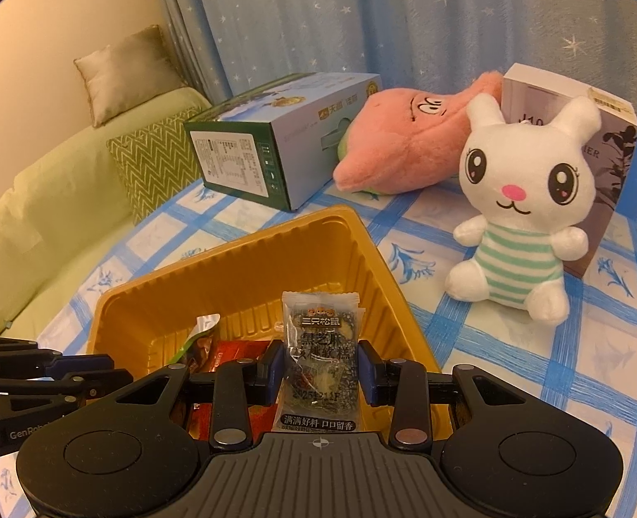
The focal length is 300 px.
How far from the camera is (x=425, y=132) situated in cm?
30.9

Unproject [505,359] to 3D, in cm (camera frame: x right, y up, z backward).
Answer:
(15.5, -8.1, -21.3)

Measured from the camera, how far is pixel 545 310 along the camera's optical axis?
184 millimetres

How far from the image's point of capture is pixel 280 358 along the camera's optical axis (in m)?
0.116

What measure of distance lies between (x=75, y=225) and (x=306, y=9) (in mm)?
1152

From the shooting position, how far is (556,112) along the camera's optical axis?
0.180m

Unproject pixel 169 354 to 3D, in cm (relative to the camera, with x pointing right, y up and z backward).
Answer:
(-15.1, -9.5, -27.6)

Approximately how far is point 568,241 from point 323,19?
25.86 inches

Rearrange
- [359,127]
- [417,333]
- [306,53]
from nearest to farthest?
[417,333] < [359,127] < [306,53]

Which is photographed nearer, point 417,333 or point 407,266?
point 417,333

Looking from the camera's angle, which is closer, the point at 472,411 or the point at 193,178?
the point at 472,411

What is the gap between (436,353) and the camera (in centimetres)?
23.3

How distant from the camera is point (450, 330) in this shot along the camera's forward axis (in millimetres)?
244

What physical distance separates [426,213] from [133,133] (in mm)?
1133

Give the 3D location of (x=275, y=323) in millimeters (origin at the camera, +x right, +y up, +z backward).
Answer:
(-39, -59, -278)

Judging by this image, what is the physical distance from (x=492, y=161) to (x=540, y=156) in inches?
1.59

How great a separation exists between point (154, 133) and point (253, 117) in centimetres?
87.2

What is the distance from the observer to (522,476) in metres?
0.037

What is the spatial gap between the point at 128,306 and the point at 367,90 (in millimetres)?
453

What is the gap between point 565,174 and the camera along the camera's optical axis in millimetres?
160

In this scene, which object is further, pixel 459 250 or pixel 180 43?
pixel 180 43

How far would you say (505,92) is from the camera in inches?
8.25

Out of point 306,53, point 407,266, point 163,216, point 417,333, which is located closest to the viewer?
point 417,333
